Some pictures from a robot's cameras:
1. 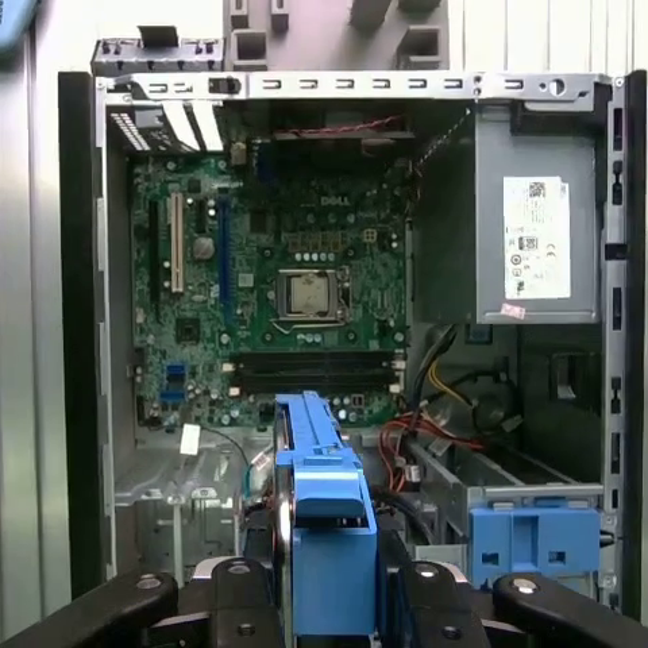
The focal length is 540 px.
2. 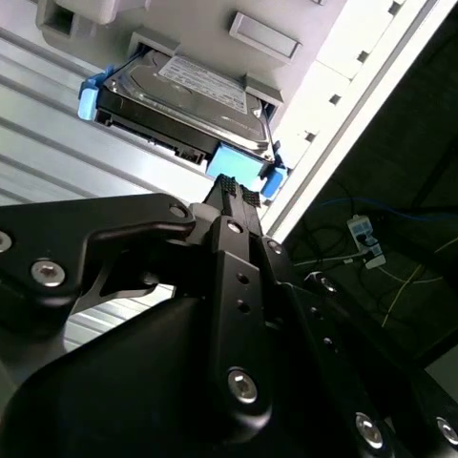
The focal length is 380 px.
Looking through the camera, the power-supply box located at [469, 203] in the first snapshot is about 35 cm away.
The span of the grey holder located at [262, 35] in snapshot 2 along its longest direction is 6 cm.
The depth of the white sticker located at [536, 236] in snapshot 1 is 34 cm.
